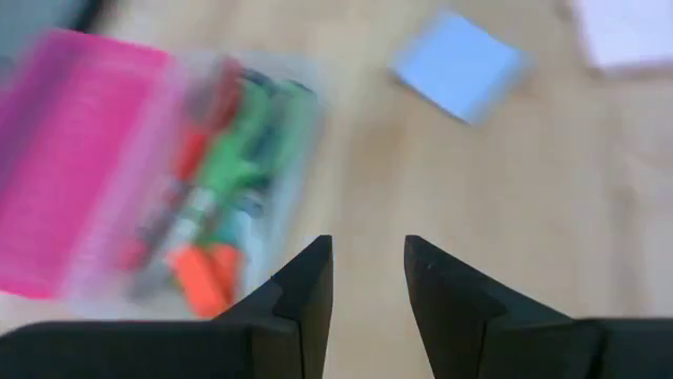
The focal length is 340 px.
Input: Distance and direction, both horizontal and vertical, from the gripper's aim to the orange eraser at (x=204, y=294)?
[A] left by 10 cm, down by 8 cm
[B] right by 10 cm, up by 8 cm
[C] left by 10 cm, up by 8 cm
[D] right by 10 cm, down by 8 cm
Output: [A] left by 10 cm, down by 8 cm
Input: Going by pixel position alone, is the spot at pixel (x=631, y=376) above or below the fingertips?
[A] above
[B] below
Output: [B] below
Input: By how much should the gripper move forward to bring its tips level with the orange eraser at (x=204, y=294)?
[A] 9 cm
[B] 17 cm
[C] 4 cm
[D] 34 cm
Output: [A] 9 cm
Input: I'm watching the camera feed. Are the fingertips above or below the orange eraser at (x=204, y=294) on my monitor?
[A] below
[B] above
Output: [B] above
